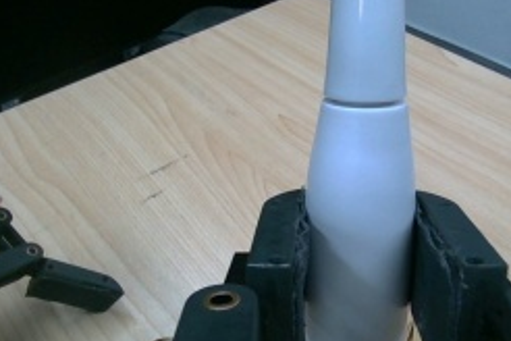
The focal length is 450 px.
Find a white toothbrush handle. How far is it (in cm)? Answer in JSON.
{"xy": [358, 231], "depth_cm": 8.9}
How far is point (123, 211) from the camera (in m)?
0.29
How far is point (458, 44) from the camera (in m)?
1.44
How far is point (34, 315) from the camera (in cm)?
24.4
